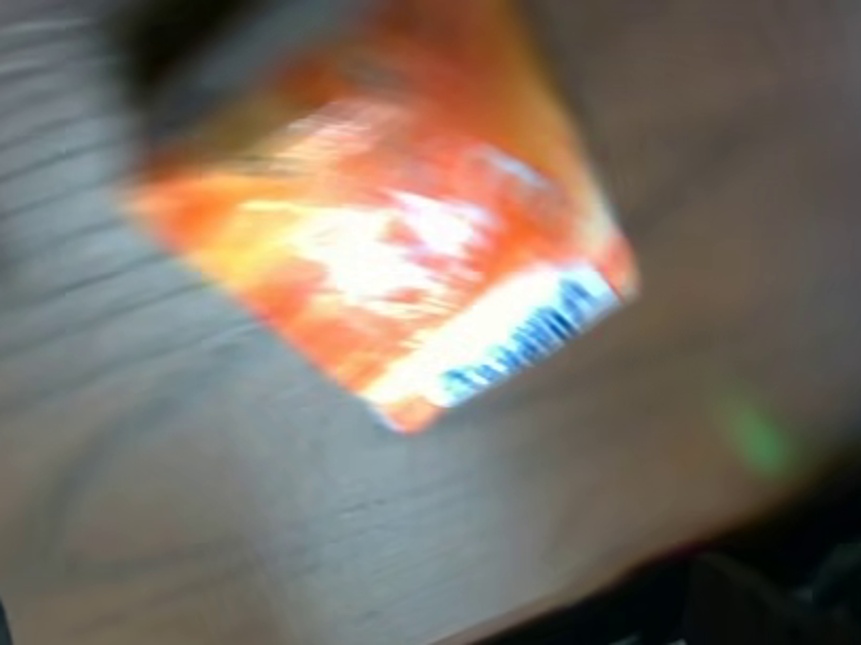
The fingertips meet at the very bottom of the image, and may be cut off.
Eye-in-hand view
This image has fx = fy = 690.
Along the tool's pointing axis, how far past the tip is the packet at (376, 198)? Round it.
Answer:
0.03 m.
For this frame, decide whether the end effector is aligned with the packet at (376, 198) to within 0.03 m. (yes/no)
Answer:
No.
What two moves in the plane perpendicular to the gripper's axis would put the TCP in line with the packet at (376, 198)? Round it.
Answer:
Right 0.01 m, up 0.05 m.
